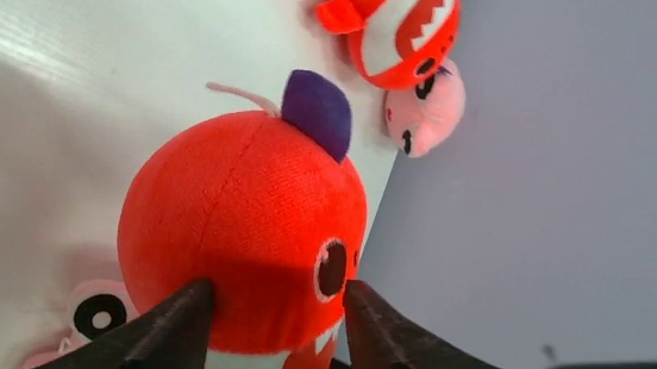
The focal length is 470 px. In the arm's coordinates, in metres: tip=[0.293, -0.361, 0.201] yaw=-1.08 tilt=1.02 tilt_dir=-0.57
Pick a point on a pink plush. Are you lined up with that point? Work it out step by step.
Pink plush: pixel (424, 113)
Spot straight below the gripper: (276, 288)
Error right in the image ≈ 0.411 m
Error up in the image ≈ -0.027 m, ignoring height (the point only appears above the landing spot because of the viewpoint)
Image right, in the arm's axes = (cos(yaw), sin(yaw)) = (cos(-1.08), sin(-1.08)) = (0.471, -0.882)
Image up, in the arm's axes = (-sin(yaw), cos(yaw)) = (0.882, 0.471)
Move = error right × image right + error up × image up = 0.411 × (0.471, -0.882) + (-0.027) × (0.882, 0.471) = (0.170, -0.375) m
Target = tip + move = (0.293, -0.361) + (0.170, -0.375) = (0.463, -0.736) m
Length of the move = √(0.170² + (-0.375)²) = 0.412 m
Lined up (within 0.02 m)? 0.412 ≥ 0.02, so no
